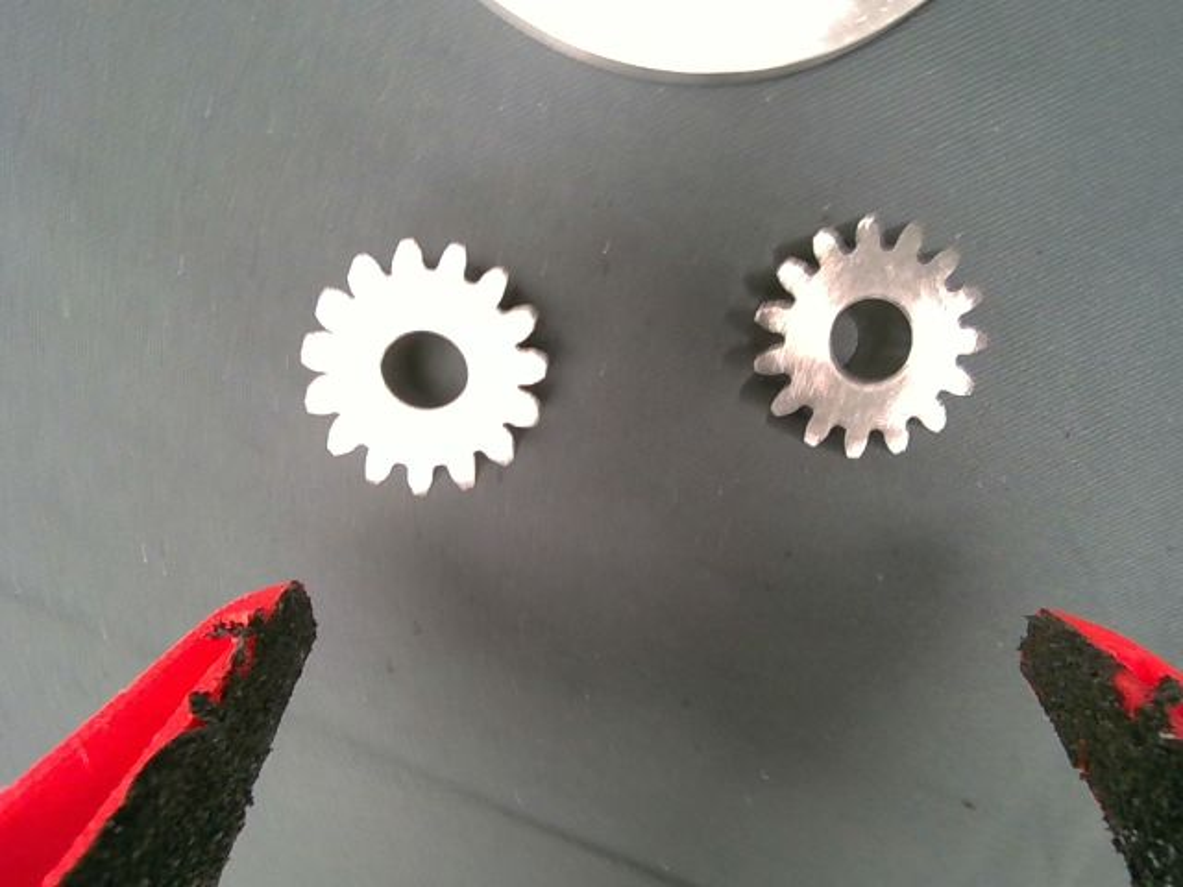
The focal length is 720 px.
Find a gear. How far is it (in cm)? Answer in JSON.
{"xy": [400, 303], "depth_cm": 11.8}
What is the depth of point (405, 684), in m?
0.152
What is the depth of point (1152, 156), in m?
0.144
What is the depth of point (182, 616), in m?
0.147
